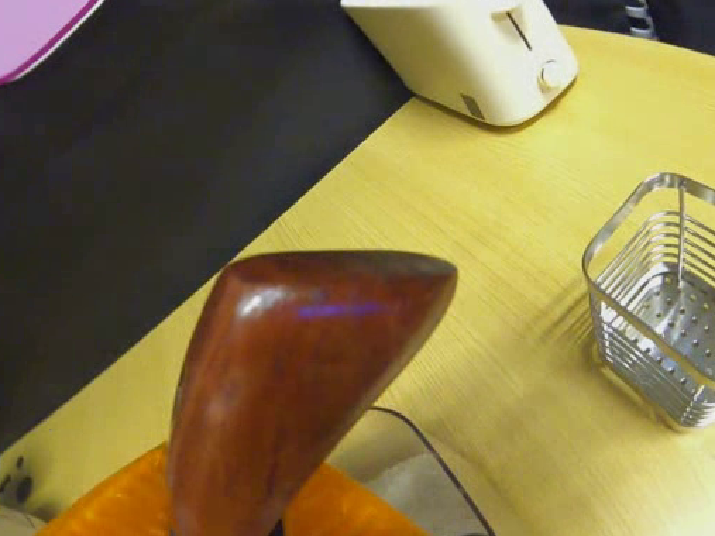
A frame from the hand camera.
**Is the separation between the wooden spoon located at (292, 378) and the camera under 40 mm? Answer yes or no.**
No.

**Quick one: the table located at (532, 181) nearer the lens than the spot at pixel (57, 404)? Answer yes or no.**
Yes.

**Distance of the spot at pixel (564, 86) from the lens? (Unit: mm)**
353 mm.

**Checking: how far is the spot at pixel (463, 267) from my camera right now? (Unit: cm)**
36.0 cm.

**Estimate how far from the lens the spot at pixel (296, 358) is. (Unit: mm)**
62 mm.

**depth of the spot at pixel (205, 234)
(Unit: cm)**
47.3 cm.

